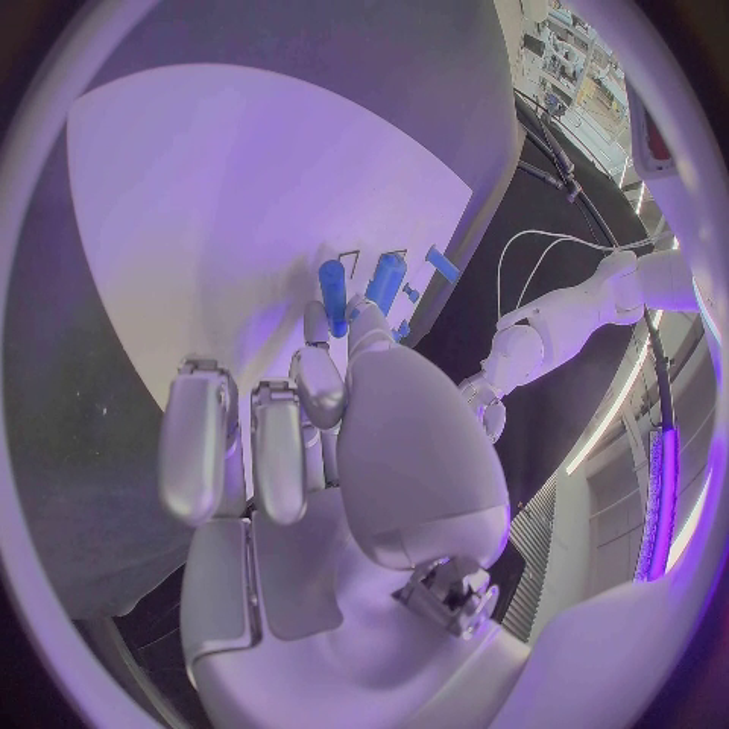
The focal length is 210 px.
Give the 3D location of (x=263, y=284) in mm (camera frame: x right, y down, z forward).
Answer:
(-49, -33, 98)

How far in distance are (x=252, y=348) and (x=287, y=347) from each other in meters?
0.030

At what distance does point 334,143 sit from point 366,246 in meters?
0.072

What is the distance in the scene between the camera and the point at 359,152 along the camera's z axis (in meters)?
0.088

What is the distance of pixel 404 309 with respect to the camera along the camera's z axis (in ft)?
0.994

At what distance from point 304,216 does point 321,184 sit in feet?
0.051

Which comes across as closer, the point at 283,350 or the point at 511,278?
the point at 283,350

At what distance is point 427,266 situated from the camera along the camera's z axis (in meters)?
0.267

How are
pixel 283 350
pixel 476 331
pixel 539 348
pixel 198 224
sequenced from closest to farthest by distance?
pixel 198 224 < pixel 283 350 < pixel 539 348 < pixel 476 331

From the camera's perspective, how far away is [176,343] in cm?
7.4

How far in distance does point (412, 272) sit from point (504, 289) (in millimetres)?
521

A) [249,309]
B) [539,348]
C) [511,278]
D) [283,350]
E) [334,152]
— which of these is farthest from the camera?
[511,278]

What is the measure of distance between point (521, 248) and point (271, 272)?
722 millimetres

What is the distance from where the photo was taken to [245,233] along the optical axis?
0.242ft

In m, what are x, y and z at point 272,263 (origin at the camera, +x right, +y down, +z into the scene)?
(-0.043, -0.041, 0.095)

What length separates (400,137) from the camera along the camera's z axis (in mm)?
97

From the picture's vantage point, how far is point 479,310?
2.030 feet

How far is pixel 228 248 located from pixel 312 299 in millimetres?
68

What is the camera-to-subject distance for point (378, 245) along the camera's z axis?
155mm

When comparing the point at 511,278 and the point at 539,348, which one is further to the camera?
the point at 511,278

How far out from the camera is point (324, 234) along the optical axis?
109mm

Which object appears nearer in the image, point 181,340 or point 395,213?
point 181,340

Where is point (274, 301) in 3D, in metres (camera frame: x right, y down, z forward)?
(-0.048, -0.029, 0.111)
